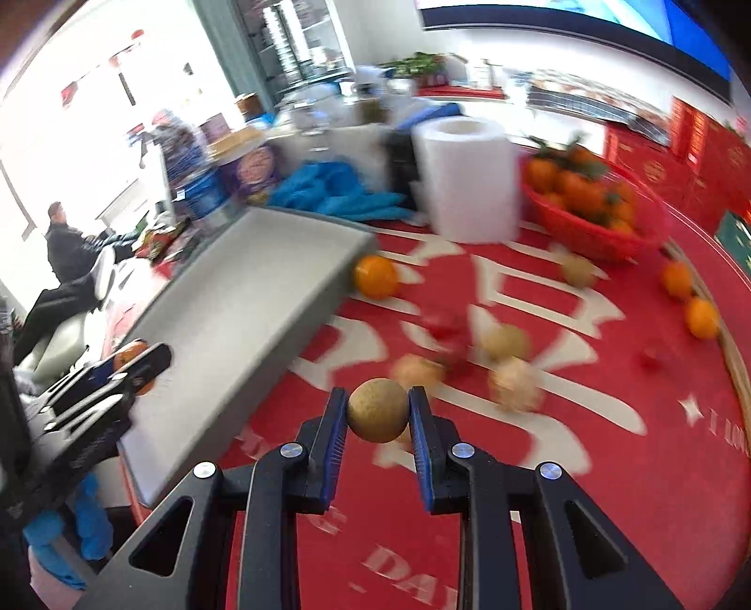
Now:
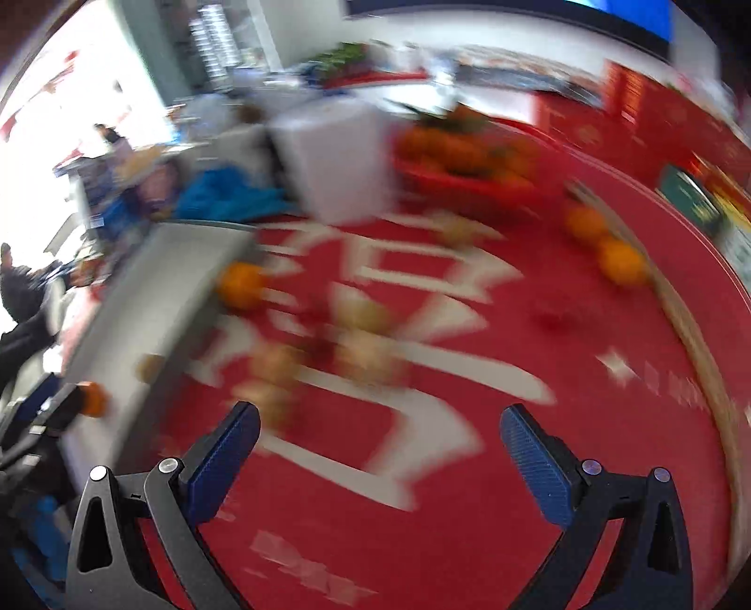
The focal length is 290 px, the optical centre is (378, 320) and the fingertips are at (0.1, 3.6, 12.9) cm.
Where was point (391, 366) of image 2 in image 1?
[535, 391]
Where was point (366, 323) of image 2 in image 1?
[513, 348]
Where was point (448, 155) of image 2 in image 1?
[569, 194]
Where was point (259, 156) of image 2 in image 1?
[378, 157]
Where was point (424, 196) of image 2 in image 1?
[548, 231]
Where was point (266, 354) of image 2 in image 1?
[394, 362]
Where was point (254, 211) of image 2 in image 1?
[367, 213]
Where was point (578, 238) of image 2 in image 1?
[671, 292]
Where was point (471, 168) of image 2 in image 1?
[588, 210]
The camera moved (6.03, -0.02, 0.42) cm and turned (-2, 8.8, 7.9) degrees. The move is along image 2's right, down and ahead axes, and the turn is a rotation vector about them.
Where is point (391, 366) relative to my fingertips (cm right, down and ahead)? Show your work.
Same point in image 1: (535, 391)
Lens distortion: too large to triangulate
Depth ≈ 14.8 cm
Right of the camera = (x - centre x) * depth / focal length = (391 - 378) * 14.8 / 290 = 0.7 cm
Down from the camera = (y - centre y) * depth / focal length = (366 - 320) * 14.8 / 290 = 2.3 cm
From the fingertips = (right, down, depth) - fingertips = (0.7, 2.3, 14.8) - (0.1, 3.6, 12.9) = (0.6, -1.3, 1.9) cm
Is that point where the fingertips would close? no
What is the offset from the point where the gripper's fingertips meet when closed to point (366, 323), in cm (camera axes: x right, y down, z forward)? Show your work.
Same point in image 1: (513, 348)
Lens distortion: too large to triangulate
Depth ≈ 16.2 cm
Right of the camera = (x - centre x) * depth / focal length = (366 - 378) * 16.2 / 290 = -0.7 cm
Down from the camera = (y - centre y) * depth / focal length = (323 - 320) * 16.2 / 290 = 0.2 cm
From the fingertips = (right, down, depth) - fingertips = (-0.7, 0.2, 16.2) - (0.1, 3.6, 12.9) = (-0.8, -3.4, 3.3) cm
Is that point where the fingertips would close? no
